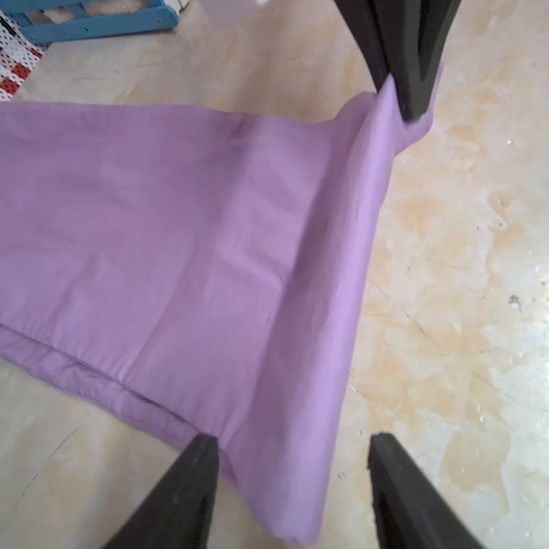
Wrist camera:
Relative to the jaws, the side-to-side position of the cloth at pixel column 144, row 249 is 116 millimeters to the left.
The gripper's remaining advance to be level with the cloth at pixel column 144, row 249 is 175 millimeters.
